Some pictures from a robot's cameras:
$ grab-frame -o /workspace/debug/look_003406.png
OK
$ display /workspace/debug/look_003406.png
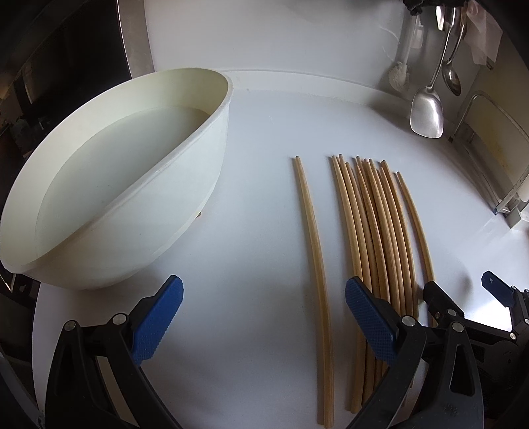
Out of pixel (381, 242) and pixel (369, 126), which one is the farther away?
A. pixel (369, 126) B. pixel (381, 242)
A
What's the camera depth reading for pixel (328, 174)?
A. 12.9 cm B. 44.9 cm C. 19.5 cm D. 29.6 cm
C
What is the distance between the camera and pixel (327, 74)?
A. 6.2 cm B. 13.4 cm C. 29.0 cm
C
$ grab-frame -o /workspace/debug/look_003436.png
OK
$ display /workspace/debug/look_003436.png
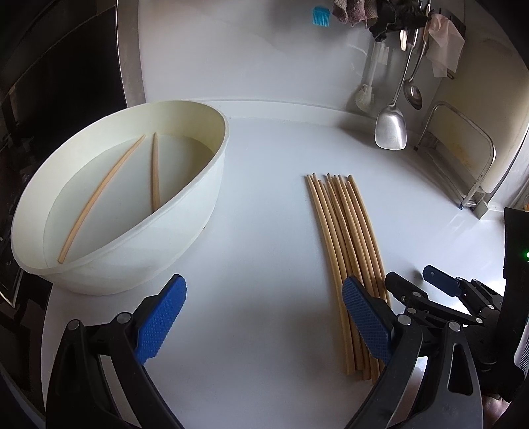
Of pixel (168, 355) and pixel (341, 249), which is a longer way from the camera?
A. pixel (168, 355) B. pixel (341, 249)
B
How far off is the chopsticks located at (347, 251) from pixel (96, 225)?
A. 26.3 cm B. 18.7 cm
A
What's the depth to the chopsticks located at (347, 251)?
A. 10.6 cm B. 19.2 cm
B
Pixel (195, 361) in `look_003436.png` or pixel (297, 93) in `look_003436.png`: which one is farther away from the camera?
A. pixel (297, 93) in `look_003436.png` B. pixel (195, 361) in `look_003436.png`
A
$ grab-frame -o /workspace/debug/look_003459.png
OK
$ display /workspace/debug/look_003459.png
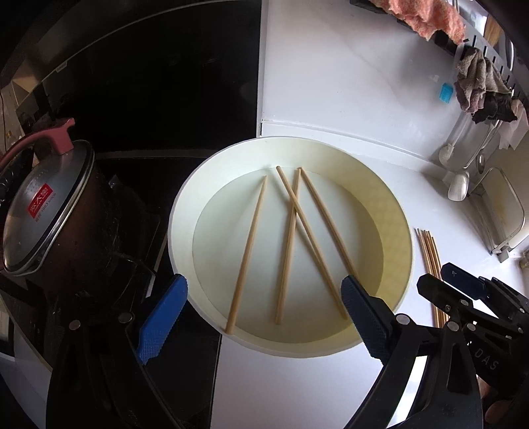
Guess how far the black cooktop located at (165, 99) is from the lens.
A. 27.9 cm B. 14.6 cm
A
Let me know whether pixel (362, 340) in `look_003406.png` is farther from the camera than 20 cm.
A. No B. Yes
A
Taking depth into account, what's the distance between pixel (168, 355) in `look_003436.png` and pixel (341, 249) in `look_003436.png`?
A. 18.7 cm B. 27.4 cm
A
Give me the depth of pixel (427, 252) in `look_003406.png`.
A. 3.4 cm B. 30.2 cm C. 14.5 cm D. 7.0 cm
C
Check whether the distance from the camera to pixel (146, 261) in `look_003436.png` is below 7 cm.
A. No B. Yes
A
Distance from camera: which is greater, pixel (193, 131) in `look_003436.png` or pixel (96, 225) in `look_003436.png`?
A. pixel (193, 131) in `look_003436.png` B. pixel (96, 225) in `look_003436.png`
A
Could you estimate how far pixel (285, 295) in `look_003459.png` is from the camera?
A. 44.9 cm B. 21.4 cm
B
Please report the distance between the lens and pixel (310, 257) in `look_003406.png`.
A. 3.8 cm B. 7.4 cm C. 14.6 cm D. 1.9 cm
C
